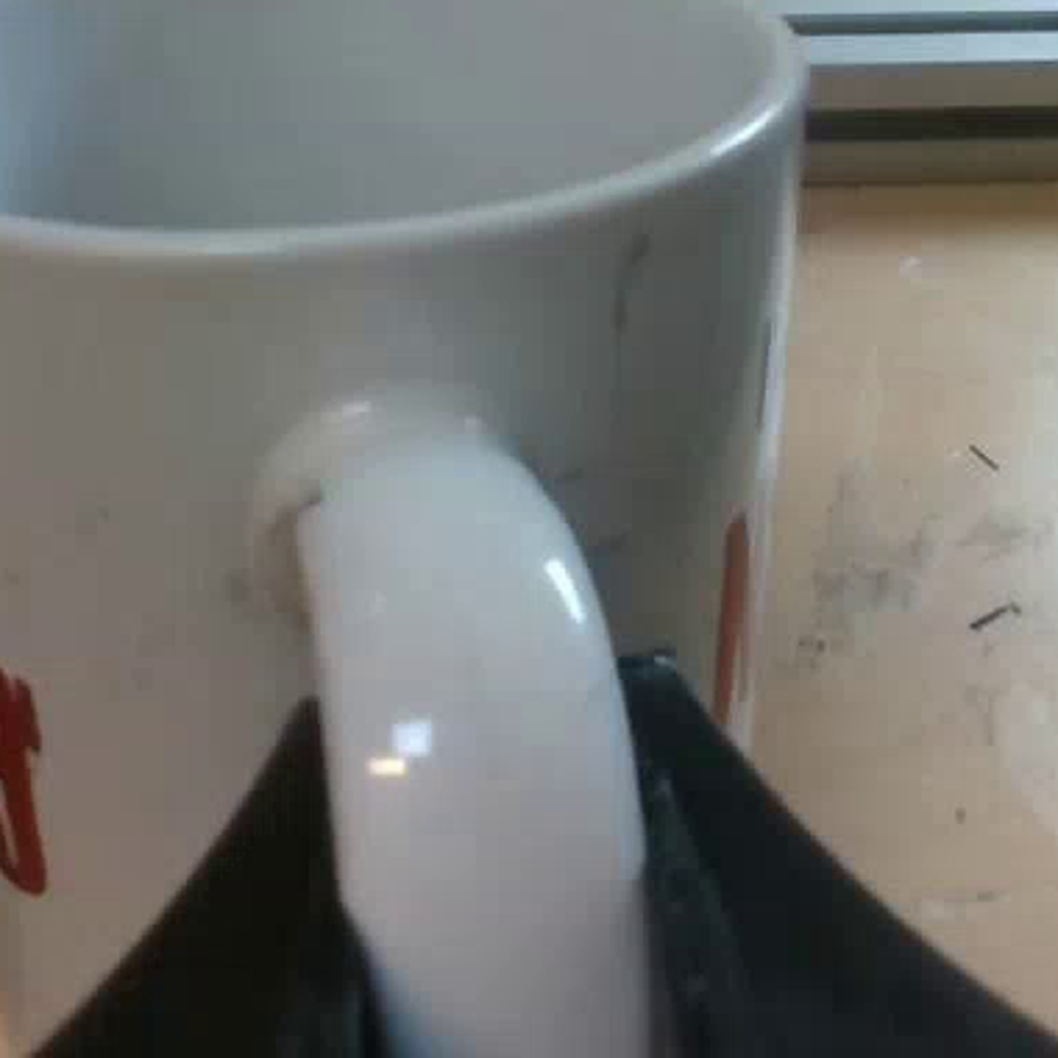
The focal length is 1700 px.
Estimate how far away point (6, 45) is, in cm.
15.7
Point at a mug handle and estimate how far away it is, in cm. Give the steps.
Pixel: (471, 697)
Edges: (328, 757), (622, 712)
Size in pixels = sqrt((622 - 328)^2 + (757 - 712)^2) = 297 px
Physical size ≈ 1.6 cm
Distance from the camera = focal length * physical size / size in pixels = 1700 * 1.6 / 297 = 9.2 cm
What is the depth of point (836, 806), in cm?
25.3
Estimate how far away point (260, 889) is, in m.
0.080
